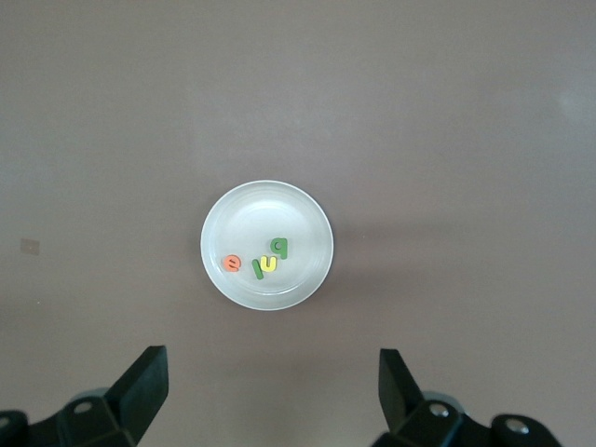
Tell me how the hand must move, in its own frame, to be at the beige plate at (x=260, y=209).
left 46 mm; up 37 mm; forward 393 mm
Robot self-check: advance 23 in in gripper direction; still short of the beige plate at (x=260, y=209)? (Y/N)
N
